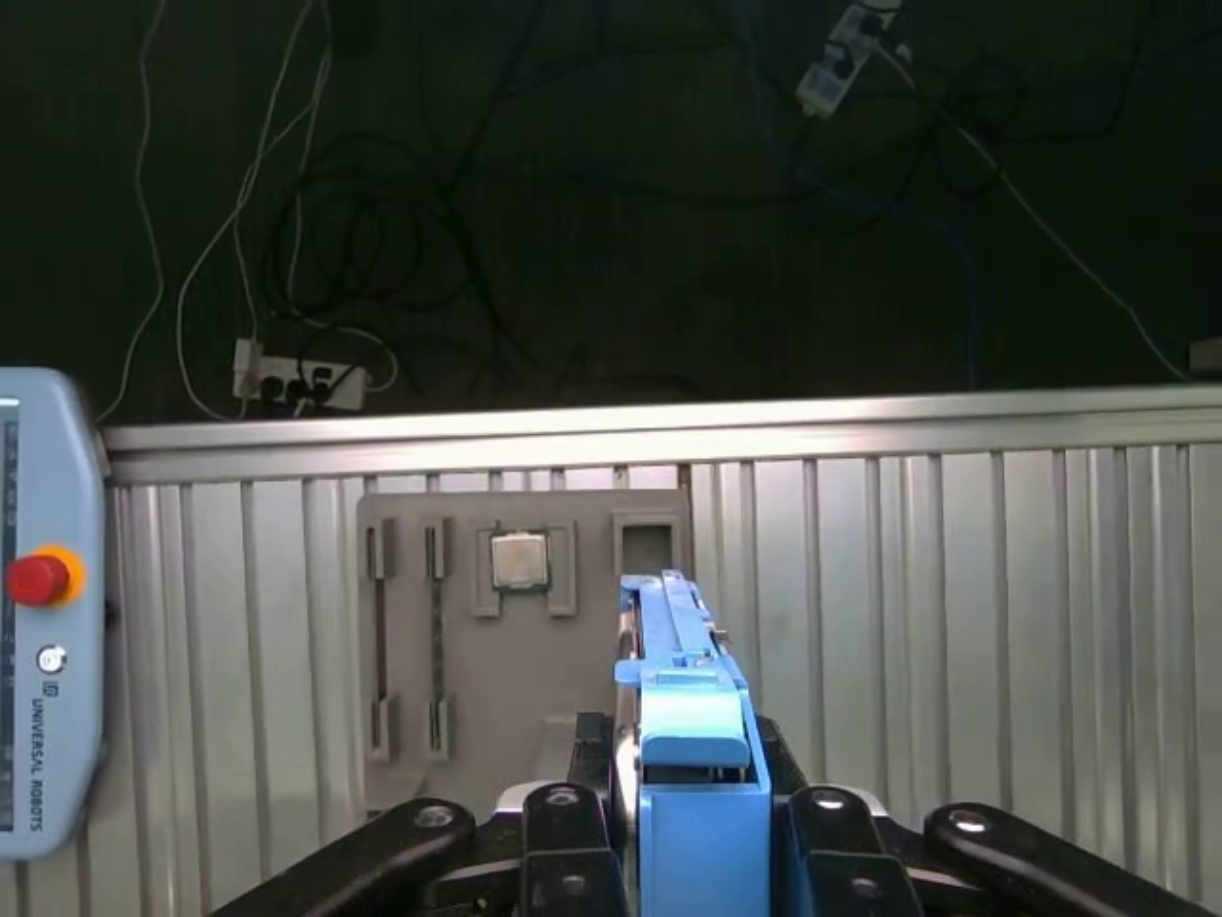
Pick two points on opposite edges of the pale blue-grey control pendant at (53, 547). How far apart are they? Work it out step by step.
Physical size: about 28.8 cm
Edges: (53, 371), (53, 851)
Size in pixels = 851 - 371 = 480 px
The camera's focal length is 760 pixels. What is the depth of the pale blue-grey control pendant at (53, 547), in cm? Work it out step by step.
Distance = focal length * physical size / size in pixels = 760 * 28.8 / 480 = 45.6 cm
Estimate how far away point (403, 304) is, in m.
1.315
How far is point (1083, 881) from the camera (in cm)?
9.4
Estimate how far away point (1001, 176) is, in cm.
131.7
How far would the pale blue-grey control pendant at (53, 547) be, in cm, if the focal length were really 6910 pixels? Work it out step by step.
Distance = focal length * physical size / size in pixels = 6910 * 28.8 / 480 = 414.6 cm
